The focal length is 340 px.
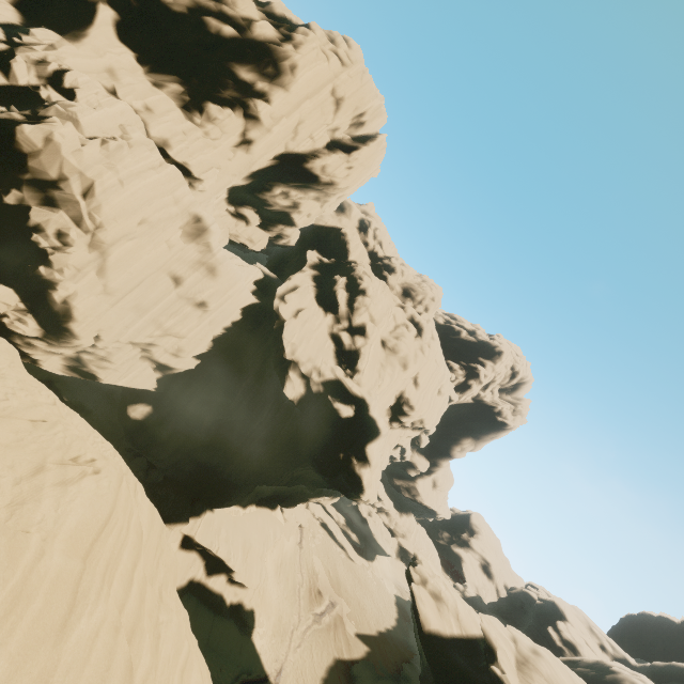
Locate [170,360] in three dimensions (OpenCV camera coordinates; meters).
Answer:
(-13.89, 1.52, 27.70)

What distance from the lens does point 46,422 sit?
10.3 m

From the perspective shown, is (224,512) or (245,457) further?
(224,512)

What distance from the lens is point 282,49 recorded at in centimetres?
2527

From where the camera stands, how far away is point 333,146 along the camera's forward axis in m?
33.9

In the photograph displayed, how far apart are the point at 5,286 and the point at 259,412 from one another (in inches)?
753

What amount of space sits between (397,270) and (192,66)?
1386 inches

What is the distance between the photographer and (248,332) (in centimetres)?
3300

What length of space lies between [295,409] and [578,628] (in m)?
51.7

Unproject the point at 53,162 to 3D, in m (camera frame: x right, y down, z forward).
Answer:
(-15.76, -9.80, 18.72)

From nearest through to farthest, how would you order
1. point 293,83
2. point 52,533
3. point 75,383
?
point 52,533 → point 293,83 → point 75,383

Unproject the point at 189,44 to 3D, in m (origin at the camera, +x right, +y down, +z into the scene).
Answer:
(-11.03, -21.55, 24.77)

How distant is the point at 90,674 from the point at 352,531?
5930 cm

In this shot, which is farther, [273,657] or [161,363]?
[273,657]

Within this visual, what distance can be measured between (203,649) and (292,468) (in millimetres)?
15293

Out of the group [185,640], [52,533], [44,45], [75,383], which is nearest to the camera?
[52,533]

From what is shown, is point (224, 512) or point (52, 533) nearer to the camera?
point (52, 533)

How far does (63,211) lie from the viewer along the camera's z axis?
20.0 metres

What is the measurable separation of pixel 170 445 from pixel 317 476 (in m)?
13.9

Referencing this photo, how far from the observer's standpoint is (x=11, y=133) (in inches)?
694

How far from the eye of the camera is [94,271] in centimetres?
2209

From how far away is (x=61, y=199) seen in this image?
64.7ft

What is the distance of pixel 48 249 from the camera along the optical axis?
2000cm
